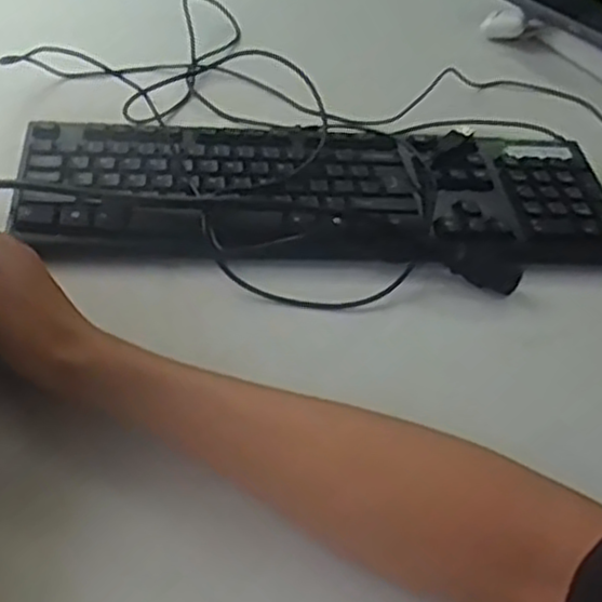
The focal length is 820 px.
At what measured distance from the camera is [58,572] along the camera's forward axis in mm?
394

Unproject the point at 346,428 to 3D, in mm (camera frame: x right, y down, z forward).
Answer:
(21, 61, 402)

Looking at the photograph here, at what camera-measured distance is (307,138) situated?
64.1cm

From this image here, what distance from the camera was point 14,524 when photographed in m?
0.407

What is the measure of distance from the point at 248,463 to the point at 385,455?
70 mm

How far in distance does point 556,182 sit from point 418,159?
0.106m

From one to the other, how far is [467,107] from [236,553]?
0.556 meters

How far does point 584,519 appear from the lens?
368mm

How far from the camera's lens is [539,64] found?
84.6 centimetres

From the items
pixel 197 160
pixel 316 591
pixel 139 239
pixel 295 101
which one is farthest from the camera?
pixel 295 101

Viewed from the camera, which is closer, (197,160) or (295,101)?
(197,160)

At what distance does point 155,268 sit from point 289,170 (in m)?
0.133

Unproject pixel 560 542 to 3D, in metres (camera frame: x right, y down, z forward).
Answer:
(0.108, 0.100, 0.357)

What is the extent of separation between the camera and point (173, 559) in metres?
0.398

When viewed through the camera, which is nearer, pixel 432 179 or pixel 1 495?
pixel 1 495

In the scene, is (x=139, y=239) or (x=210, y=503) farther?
(x=139, y=239)

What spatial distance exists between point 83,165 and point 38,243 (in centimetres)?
7.7

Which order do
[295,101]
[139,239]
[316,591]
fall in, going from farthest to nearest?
[295,101] → [139,239] → [316,591]

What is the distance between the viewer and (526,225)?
604 millimetres

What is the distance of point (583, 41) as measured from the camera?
2.708ft

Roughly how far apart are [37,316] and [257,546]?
6.35 inches

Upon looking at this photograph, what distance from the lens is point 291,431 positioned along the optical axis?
16.03 inches

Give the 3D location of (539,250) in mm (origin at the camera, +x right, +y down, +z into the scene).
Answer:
(168, -36, 596)
